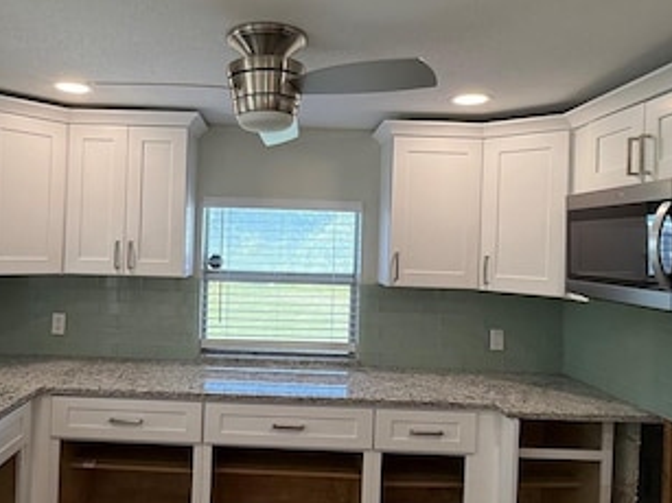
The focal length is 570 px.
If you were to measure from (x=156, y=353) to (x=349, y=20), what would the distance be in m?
2.17

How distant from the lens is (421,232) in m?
2.93

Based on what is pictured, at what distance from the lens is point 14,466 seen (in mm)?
2309

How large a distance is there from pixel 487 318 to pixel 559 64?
1.53 metres

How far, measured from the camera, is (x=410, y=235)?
2923mm

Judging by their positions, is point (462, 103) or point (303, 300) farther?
point (303, 300)

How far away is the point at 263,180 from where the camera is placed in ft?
10.5

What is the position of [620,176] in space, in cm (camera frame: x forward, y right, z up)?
(233, 108, 30)

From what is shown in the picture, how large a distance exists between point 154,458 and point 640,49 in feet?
8.63

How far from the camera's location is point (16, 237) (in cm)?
256

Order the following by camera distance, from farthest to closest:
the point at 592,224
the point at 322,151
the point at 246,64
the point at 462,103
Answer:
the point at 322,151 → the point at 462,103 → the point at 592,224 → the point at 246,64

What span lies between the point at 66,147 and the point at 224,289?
115 cm

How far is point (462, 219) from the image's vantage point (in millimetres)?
2947

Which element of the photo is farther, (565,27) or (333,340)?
(333,340)

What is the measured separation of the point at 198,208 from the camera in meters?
3.14

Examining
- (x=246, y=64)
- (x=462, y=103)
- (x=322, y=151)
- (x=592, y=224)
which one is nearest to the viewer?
(x=246, y=64)

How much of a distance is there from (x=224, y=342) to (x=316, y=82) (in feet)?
5.92

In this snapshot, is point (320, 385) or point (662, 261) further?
point (320, 385)

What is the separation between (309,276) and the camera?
3.26 metres

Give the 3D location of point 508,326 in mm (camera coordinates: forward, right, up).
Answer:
(3280, 929, -414)

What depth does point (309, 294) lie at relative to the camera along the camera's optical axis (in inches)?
129

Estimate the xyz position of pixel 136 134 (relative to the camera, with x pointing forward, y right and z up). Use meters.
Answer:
(2.75, -1.02, 0.59)

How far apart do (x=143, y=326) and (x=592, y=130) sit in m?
2.43
